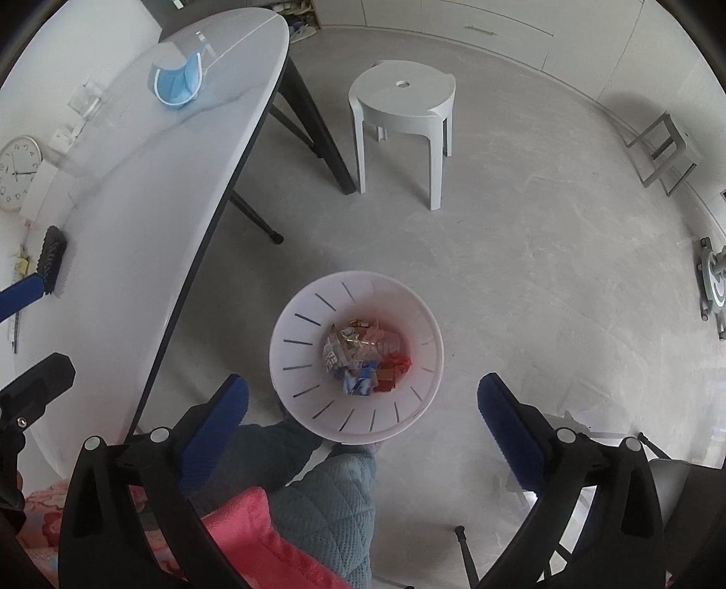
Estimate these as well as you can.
Along the viewing direction, how far away is the white stool at <404, 108>?
=> roughly 22.0 inches
Of the two, the white table at <136, 204> and the white slotted trash bin at <298, 335>, which is closest to the camera?
=> the white table
Who's farther from the camera here, the spot at pixel <291, 371> or the spot at pixel <272, 293>?
=> the spot at pixel <272, 293>
What's the range from the camera to the spot at pixel <488, 177>?
=> roughly 36.9 inches
What's the distance from my viewpoint to the spot at pixel <470, 303>?
=> roughly 34.0 inches
The spot at pixel <389, 323> is how far from the camera?
=> roughly 23.7 inches
